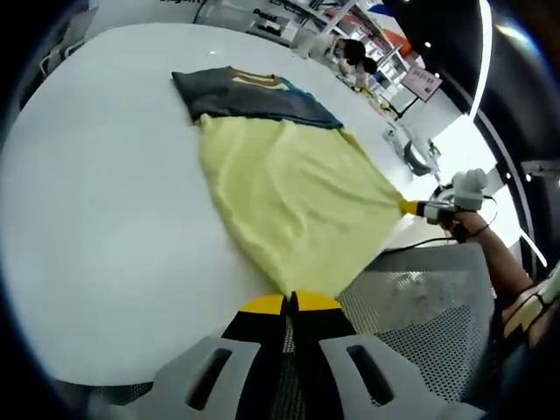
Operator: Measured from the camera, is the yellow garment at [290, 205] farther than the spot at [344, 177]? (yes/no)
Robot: no
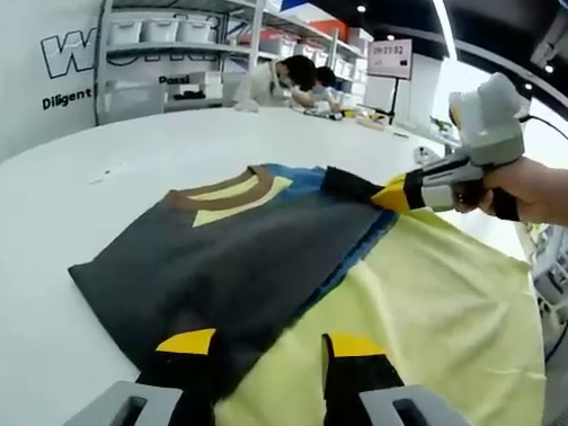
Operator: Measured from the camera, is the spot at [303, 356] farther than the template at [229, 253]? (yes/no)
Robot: no
